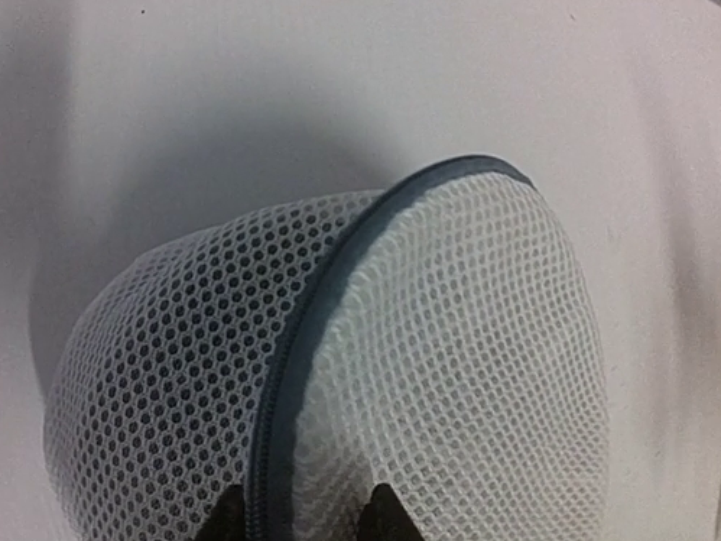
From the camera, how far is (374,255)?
0.309 feet

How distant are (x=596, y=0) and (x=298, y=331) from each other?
1.323 feet

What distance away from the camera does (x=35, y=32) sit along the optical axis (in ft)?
0.588

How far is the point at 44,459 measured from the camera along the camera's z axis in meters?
0.173

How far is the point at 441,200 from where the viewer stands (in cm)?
10.9

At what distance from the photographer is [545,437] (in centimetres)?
14.2

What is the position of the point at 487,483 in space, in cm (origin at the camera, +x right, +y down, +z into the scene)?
(3.4, 5.6, 12.0)

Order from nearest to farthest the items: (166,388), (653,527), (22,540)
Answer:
(166,388), (22,540), (653,527)

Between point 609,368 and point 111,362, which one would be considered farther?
point 609,368

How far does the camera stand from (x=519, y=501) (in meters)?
0.130

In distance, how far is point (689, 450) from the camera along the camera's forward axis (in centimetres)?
35.4

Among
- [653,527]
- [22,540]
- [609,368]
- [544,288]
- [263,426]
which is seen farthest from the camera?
[653,527]

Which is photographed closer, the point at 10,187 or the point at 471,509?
the point at 471,509

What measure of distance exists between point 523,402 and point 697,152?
388 millimetres

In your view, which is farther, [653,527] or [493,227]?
[653,527]

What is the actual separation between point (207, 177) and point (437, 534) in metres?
0.172

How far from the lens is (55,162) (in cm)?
18.3

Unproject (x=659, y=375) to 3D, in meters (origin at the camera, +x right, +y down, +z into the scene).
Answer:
(0.234, 0.082, 0.333)

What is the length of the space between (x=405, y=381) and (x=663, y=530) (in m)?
0.409

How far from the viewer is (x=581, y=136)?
30.8 centimetres

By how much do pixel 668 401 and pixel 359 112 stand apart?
1.067 feet

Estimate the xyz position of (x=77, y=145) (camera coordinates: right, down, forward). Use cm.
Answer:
(-12.4, -5.5, 18.7)

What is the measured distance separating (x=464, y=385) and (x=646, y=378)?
0.286m
